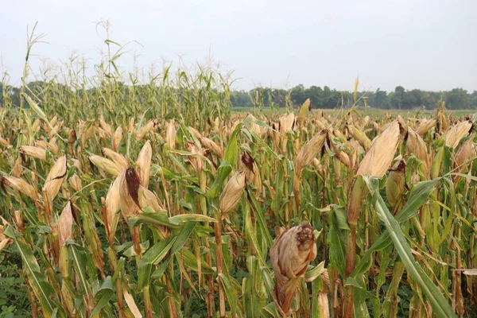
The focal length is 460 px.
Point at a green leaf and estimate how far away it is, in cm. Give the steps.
Pixel: (153, 260)
Edges: (139, 287), (169, 237)
Size in pixels = sqrt((169 - 139)^2 + (287 - 237)^2) = 58 px
True size ≈ 18.1 cm
Depth = focal length * true size / size in pixels = 460 * 18.1 / 58 = 143.6 cm
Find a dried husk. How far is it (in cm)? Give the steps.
Pixel: (291, 261)
Edges: (281, 308), (301, 225)
Size in pixels = sqrt((301 - 281)^2 + (308 - 225)^2) = 85 px
True size ≈ 18.8 cm
Depth = focal length * true size / size in pixels = 460 * 18.8 / 85 = 101.7 cm
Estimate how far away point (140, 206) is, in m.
1.34
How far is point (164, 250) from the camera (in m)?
1.43
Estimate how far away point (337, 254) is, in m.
1.44
